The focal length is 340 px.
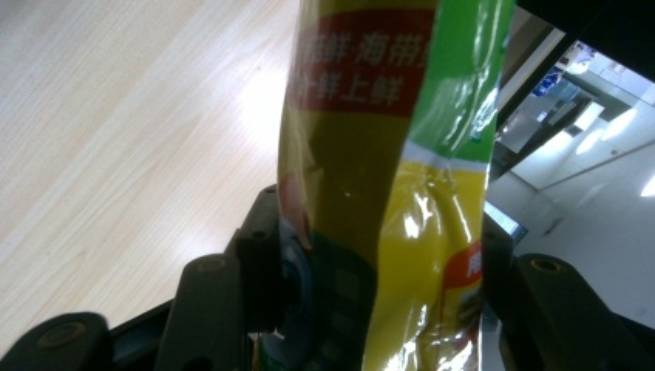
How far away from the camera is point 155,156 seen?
27.9cm

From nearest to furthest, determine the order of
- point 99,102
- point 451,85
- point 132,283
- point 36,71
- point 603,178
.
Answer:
point 451,85
point 36,71
point 99,102
point 132,283
point 603,178

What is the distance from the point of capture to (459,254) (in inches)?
2.63

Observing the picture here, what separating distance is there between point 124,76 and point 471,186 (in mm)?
225

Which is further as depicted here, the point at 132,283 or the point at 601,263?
the point at 601,263

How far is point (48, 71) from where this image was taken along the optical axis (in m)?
0.177

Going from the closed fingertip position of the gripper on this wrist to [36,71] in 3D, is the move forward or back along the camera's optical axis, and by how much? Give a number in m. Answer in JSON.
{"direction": "forward", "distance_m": 0.061}

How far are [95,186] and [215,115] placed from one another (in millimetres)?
110

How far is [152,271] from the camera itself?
406 millimetres

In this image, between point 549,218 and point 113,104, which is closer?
point 113,104

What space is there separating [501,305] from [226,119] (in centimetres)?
29.1

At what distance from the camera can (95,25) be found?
179 mm

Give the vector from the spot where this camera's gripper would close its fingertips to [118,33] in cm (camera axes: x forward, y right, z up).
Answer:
(7.8, -12.8, 9.3)

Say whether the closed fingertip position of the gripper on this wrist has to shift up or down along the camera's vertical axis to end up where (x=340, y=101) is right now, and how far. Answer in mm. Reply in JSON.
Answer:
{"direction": "up", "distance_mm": 21}

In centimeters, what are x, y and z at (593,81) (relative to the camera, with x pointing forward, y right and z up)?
(250.8, 201.1, 78.4)

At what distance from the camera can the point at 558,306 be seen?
0.200ft

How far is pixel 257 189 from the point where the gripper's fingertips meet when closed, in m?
0.376

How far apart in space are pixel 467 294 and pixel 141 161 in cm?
27.3

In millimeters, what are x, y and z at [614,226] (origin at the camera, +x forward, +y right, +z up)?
(2704, 2332, -335)

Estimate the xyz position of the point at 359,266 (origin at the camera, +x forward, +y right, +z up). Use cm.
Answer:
(6.2, 0.6, -1.5)

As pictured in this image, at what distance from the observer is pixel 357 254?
62 mm

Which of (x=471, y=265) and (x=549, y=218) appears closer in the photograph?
(x=471, y=265)

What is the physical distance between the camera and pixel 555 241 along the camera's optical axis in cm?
303.9

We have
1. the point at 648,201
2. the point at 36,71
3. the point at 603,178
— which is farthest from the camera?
the point at 603,178

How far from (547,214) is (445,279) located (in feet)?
12.638

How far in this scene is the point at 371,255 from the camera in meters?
0.061

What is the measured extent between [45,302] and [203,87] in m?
0.238
